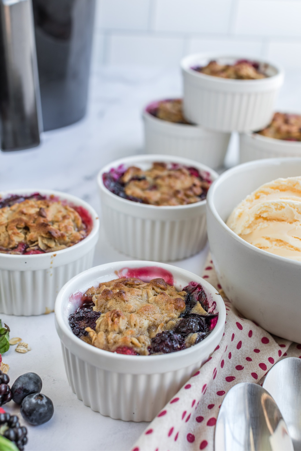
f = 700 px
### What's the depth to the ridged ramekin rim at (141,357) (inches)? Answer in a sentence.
The depth of the ridged ramekin rim at (141,357) is 13.8 inches.

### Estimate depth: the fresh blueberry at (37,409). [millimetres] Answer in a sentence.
The z-distance from the camera to the fresh blueberry at (37,409) is 366 millimetres.

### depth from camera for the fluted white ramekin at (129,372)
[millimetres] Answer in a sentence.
The camera is separated from the fluted white ramekin at (129,372) by 354 millimetres.

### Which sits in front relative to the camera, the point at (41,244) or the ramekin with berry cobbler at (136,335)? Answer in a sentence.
Depth-wise, of the point at (41,244) and the ramekin with berry cobbler at (136,335), the nearer is the ramekin with berry cobbler at (136,335).

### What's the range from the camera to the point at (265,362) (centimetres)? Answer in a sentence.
Seen from the camera, the point at (265,362) lies at a depth of 40.9 centimetres.

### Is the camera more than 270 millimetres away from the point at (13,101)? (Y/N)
Y

